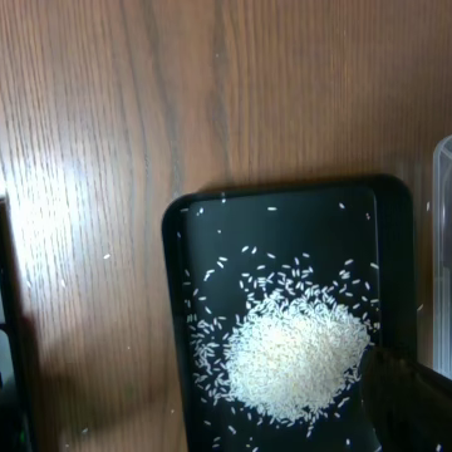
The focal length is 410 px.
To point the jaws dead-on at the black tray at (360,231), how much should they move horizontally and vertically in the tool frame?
0.157 m right; 0.083 m down.
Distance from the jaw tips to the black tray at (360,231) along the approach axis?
Approx. 0.236 m.
